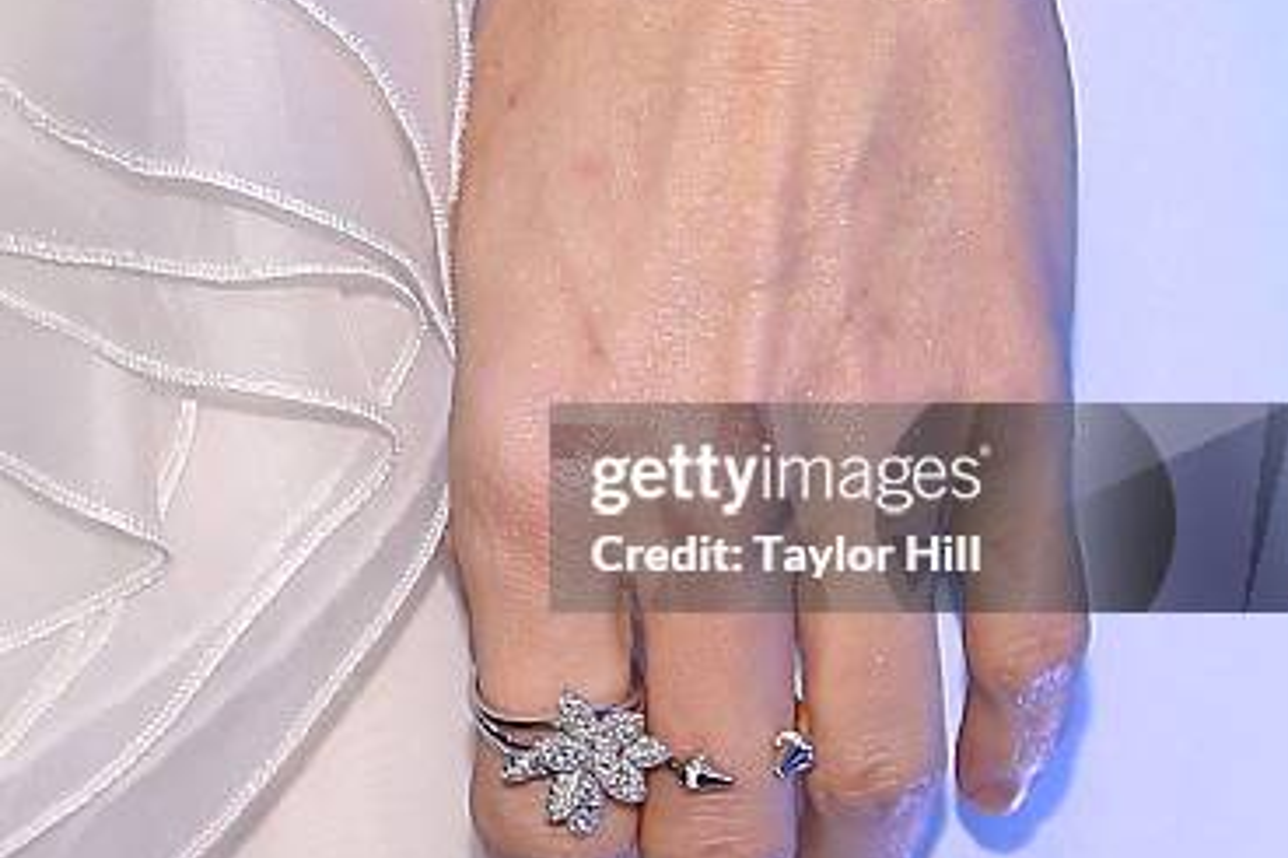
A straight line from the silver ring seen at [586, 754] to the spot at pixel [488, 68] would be 8.4 cm long.
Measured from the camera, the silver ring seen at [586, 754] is 47.7 cm away.
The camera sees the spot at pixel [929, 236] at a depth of 48.8 cm.
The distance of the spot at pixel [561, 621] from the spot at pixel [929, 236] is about 6.3 cm.
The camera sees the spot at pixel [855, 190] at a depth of 48.6 cm.
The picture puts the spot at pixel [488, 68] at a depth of 49.6 cm.
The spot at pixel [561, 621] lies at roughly 47.5 cm from the camera.
